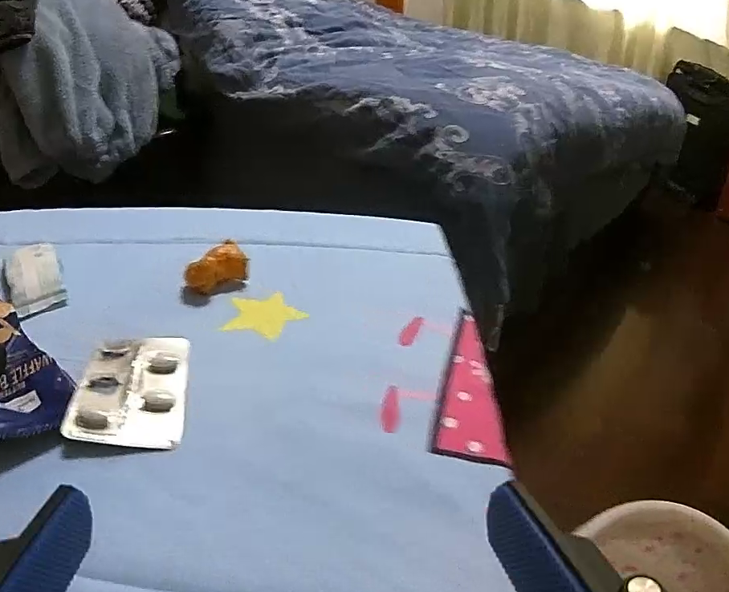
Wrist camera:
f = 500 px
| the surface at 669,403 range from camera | 99.2 cm |
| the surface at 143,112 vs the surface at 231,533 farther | The surface at 143,112 |
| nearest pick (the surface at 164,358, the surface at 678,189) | The surface at 164,358 |
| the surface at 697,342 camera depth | 121.2 cm |
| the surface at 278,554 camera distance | 16.8 cm |
